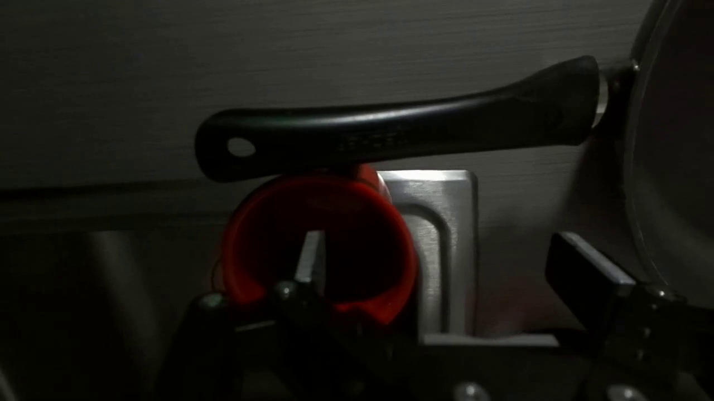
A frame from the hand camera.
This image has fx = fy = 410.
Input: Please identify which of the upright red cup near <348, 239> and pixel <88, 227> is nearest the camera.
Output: the upright red cup near <348, 239>
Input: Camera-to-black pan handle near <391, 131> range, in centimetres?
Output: 17.0 cm
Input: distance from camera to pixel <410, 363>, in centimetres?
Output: 8.1 cm
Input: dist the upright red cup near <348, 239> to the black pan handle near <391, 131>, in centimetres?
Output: 6.9 cm
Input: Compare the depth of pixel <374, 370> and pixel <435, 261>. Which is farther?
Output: pixel <435, 261>
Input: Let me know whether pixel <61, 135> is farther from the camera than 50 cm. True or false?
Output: false
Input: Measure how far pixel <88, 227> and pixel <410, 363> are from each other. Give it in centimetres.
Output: 28.1 cm
